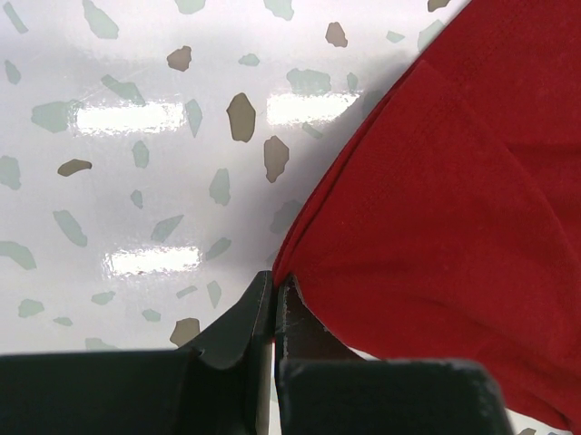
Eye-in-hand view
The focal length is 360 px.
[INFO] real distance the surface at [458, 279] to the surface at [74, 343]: 197 millimetres
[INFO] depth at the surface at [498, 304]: 186 millimetres
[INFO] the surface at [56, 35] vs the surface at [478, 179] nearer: The surface at [56, 35]
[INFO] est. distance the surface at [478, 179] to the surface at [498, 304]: 69 millimetres
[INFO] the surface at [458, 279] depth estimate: 180 millimetres
